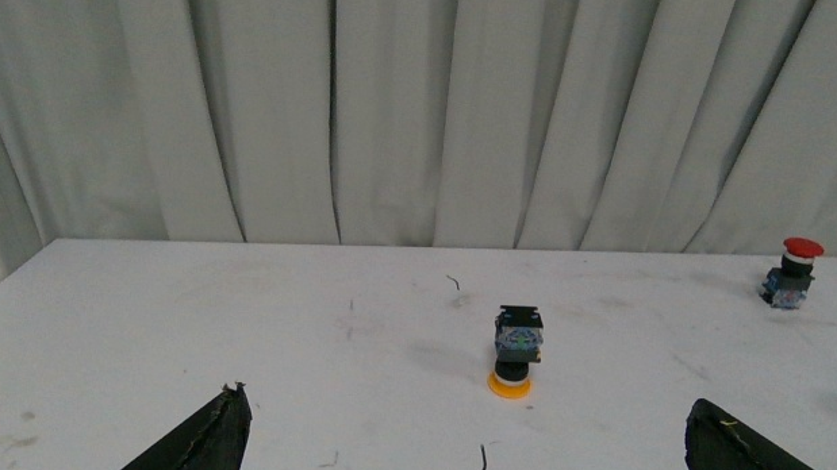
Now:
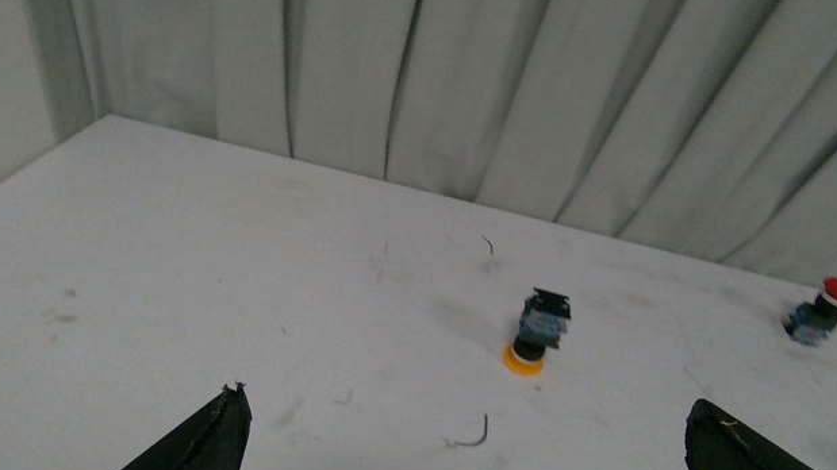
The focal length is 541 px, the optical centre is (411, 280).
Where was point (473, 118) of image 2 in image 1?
[410, 164]
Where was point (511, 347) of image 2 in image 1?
[494, 373]
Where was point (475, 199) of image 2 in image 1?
[432, 242]
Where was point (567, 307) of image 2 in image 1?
[537, 316]
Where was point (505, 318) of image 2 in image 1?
[483, 346]
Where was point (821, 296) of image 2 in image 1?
[785, 257]
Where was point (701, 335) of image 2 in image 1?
[682, 322]
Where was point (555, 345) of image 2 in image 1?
[536, 358]
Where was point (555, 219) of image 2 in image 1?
[514, 245]
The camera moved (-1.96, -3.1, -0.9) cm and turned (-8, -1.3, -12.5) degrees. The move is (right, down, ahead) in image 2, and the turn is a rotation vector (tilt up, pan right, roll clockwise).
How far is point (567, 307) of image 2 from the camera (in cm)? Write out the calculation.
In image 1: (537, 316)
Lens distortion: small
With the camera's turn undone = (537, 316) rotated by (8, 1.3, 12.5) degrees = (547, 269)
Shift in y = 269 − 307 = -38 px
Pixels from centre = 269 − 280 = -11 px
Depth = (focal length × move down − pixels from centre × move ahead) / shift = (541 × (-3.1) − (-11) × (-0.9)) / (-38) = (-1677.1 − 9.9) / (-38) = -1687 / (-38) = 44.4 cm
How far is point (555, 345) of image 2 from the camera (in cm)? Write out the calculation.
In image 1: (536, 358)
Lens distortion: small
With the camera's turn undone = (536, 358) rotated by (8, 1.3, 12.5) degrees = (536, 309)
Shift in y = 309 − 345 = -36 px
Pixels from centre = 309 − 280 = 29 px
Depth = (focal length × move down − pixels from centre × move ahead) / shift = (541 × (-3.1) − 29 × (-0.9)) / (-36) = (-1677.1 − (-26.1)) / (-36) = -1651 / (-36) = 45.9 cm
